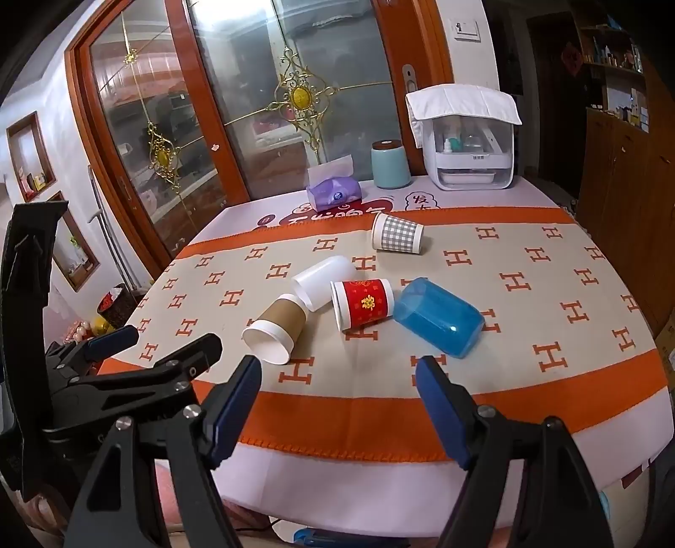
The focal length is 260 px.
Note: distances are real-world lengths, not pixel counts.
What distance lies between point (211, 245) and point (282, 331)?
51.6cm

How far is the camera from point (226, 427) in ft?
0.252

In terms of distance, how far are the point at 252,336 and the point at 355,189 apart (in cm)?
49.1

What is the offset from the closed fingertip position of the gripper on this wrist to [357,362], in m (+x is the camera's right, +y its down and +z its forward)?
(0.024, 0.056, 0.191)

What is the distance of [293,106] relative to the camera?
2.207 ft

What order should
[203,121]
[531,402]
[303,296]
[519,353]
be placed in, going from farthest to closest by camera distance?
[203,121]
[303,296]
[519,353]
[531,402]

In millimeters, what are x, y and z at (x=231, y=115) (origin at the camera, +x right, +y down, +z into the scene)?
(-376, -617, 698)

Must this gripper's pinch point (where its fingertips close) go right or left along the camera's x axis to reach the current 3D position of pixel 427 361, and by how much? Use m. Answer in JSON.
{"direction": "right", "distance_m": 0.042}

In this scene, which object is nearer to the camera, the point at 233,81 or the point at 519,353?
the point at 519,353

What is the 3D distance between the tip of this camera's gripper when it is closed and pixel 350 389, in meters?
0.185

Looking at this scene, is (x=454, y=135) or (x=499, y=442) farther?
(x=454, y=135)

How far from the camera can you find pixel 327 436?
0.255 meters

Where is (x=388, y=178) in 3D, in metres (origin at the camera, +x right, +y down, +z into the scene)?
(0.144, -0.322, 0.681)

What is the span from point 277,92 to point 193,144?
17.08 inches

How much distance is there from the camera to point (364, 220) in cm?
58.8

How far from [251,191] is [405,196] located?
59.6cm

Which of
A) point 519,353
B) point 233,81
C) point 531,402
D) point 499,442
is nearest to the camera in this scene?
point 499,442

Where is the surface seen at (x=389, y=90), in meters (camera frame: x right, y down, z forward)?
(0.157, -0.618, 0.612)

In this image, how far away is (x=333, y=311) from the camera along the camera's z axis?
1.297 feet

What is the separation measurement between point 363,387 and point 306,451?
0.102m

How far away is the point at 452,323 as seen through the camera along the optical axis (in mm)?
272

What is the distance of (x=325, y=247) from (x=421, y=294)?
0.926 feet

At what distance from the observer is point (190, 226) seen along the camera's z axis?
1149 mm

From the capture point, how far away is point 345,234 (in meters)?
0.557

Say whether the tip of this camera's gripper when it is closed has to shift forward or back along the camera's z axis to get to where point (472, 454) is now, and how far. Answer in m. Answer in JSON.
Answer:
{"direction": "back", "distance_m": 0.068}

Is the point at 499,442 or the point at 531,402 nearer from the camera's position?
the point at 499,442

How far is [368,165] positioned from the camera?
81.0 cm
